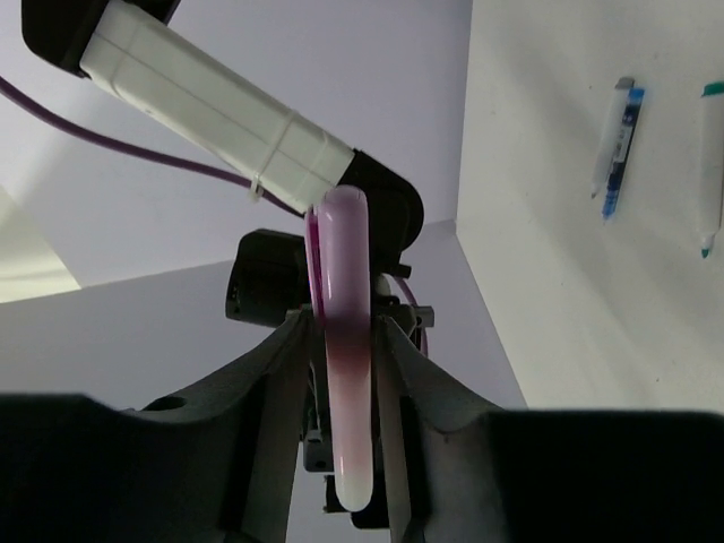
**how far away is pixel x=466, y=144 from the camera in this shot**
78.9 cm

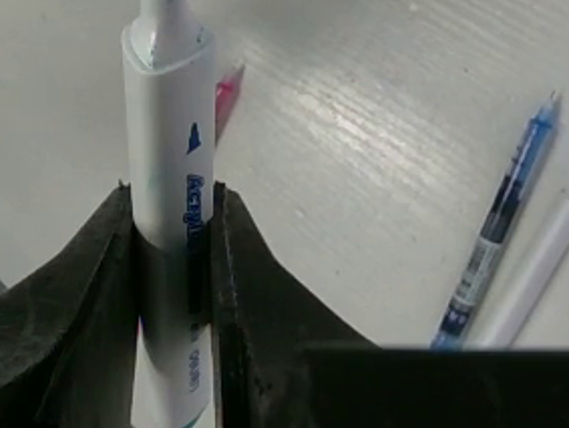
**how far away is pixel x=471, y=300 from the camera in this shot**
34.7 cm

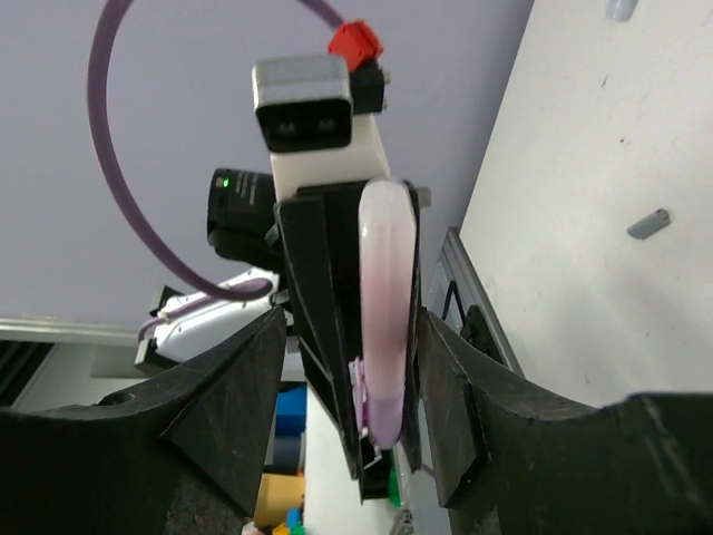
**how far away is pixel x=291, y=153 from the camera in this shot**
21.4 cm

